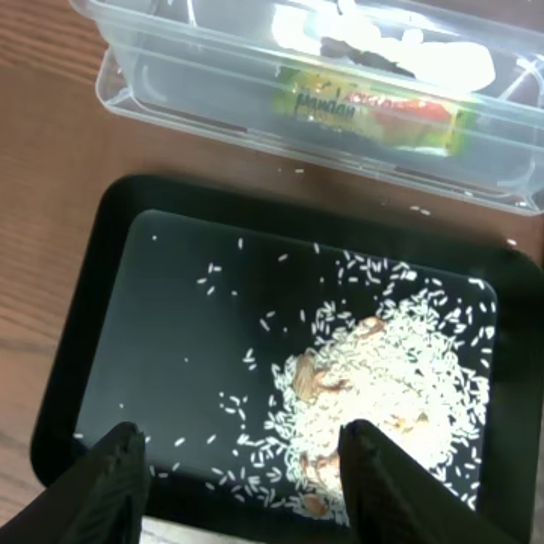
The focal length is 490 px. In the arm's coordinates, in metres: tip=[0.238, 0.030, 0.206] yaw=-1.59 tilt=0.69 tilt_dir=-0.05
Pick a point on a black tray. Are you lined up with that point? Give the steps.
Black tray: pixel (171, 225)
Where the gripper would land if it went straight down: (224, 408)
Offset right in the picture: about -0.037 m
Offset up in the picture: about 0.117 m
Picture right, in the arm's axes = (cos(yaw), sin(yaw)) = (cos(-1.59), sin(-1.59)) = (-0.019, -1.000)
Picture up, in the arm's axes = (-sin(yaw), cos(yaw)) = (1.000, -0.019)
Move = offset right * picture right + offset up * picture up = -0.037 * (-0.019, -1.000) + 0.117 * (1.000, -0.019) = (0.118, 0.035) m
Goal = tip + move = (0.238, 0.030) + (0.118, 0.035) = (0.356, 0.065) m
Distance to move = sqrt(0.118^2 + 0.035^2) = 0.123 m
Lined up (within 0.02 m)? 0.123 >= 0.02, so no
